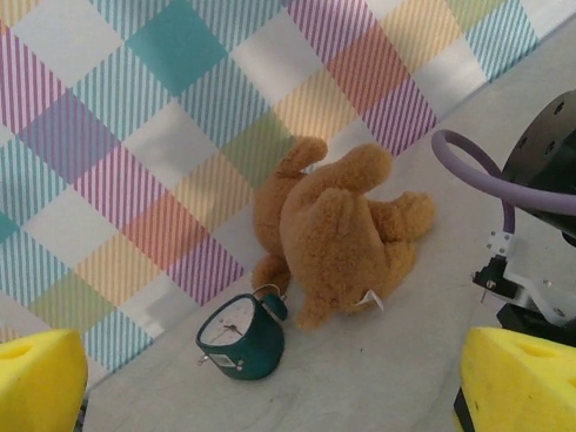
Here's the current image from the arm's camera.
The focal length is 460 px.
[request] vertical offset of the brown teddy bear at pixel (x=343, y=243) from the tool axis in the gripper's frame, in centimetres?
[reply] down: 17.0 cm
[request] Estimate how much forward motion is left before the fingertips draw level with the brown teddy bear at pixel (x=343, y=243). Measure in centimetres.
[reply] approx. 29.3 cm
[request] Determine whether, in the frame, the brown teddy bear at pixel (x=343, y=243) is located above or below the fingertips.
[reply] above
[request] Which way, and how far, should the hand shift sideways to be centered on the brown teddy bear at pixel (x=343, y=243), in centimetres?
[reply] right: 7.0 cm
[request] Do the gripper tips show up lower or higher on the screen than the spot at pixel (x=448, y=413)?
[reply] higher
